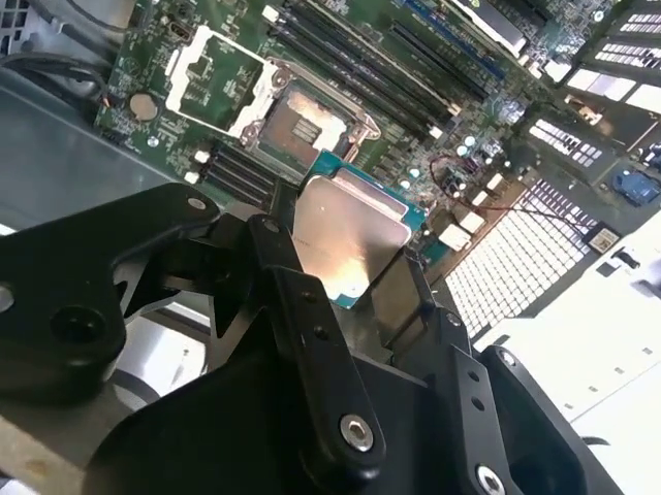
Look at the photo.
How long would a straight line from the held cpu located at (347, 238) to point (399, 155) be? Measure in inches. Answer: Roughly 8.2 in.
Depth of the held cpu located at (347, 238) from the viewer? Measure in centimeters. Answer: It's about 13.9 cm away.
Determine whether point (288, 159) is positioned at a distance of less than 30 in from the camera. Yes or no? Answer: yes
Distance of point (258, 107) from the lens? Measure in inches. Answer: That's 12.0 in.
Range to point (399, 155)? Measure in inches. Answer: 12.9 in from the camera.
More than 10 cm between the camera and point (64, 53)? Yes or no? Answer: yes
